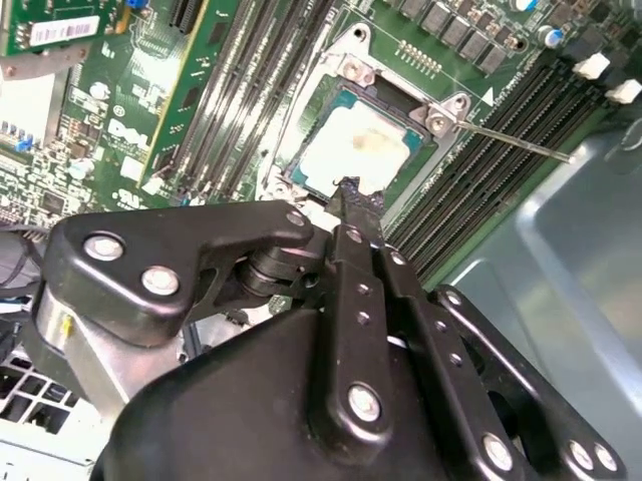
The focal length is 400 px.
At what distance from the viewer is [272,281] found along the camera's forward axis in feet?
0.360

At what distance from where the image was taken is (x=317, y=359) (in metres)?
0.073

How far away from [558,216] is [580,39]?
0.079m

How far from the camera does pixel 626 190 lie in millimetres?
165

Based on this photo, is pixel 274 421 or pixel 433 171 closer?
pixel 274 421

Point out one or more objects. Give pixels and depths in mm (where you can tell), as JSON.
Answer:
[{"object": "cpu", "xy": [366, 150], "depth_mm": 190}, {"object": "thin metal lever", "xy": [512, 139]}]

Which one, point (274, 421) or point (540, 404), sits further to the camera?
point (540, 404)

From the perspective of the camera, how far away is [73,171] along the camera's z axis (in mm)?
207

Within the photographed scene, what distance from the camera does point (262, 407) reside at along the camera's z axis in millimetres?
61

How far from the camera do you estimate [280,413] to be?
0.061 meters

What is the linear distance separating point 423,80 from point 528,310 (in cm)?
11.4

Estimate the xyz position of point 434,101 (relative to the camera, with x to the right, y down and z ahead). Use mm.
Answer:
(53, -63, 183)

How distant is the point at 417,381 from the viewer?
8.3cm

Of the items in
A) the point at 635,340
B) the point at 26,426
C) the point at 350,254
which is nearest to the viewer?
the point at 350,254

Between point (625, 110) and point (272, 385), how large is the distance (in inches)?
7.96

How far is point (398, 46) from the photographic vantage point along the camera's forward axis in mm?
171

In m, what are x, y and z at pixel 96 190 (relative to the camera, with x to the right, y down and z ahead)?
(-0.123, -0.026, 0.219)
